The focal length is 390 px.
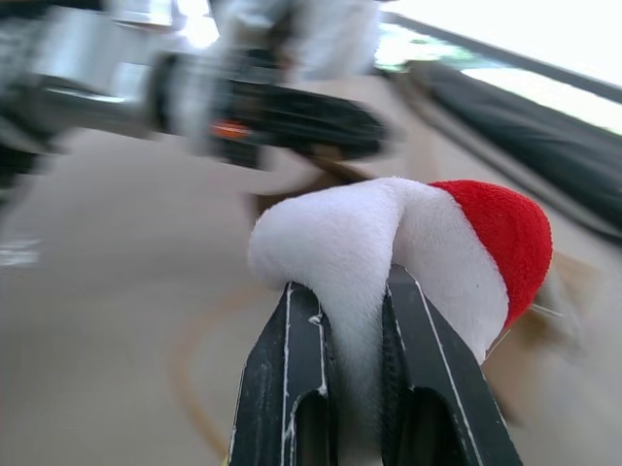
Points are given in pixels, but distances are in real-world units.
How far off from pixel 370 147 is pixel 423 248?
12.9 cm

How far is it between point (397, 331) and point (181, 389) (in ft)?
0.74

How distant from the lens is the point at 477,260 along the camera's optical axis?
10.1cm

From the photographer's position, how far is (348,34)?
86.3 cm

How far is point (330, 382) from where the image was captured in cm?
6.1

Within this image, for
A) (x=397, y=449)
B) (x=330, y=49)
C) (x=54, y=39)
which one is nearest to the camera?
(x=397, y=449)

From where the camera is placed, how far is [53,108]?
0.22 m

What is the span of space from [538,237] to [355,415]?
3.02 inches

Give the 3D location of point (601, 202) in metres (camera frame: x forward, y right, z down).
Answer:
(0.427, 0.335, -0.036)

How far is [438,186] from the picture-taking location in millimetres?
112

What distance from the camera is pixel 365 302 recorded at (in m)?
0.07

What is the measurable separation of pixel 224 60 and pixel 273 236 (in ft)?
0.54

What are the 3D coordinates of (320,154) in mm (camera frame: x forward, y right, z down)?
(220, 8, -46)

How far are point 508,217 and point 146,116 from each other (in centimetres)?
19.1

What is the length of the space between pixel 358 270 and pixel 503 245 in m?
0.05

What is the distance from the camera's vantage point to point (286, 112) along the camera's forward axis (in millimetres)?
209

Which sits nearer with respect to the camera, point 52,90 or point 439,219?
point 439,219

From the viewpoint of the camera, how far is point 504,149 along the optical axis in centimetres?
53.6

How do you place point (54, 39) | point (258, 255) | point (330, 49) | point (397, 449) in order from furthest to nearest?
point (330, 49) → point (54, 39) → point (258, 255) → point (397, 449)

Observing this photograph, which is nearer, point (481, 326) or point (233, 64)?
point (481, 326)

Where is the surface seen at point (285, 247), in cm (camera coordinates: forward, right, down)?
(8.1, -0.4, 0.3)

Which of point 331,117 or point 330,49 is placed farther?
point 330,49

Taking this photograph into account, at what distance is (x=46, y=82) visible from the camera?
0.20 m
